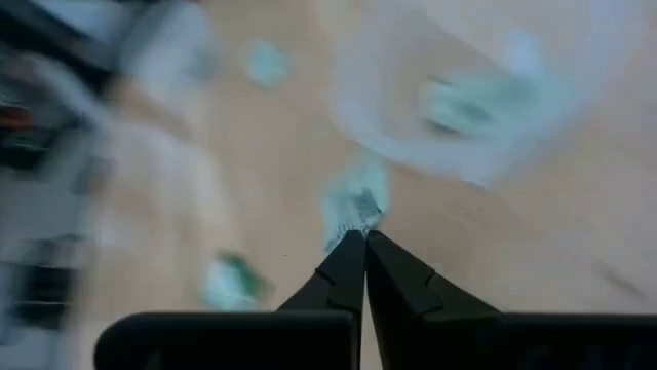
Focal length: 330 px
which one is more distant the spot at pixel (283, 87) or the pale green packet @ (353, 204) the spot at pixel (283, 87)
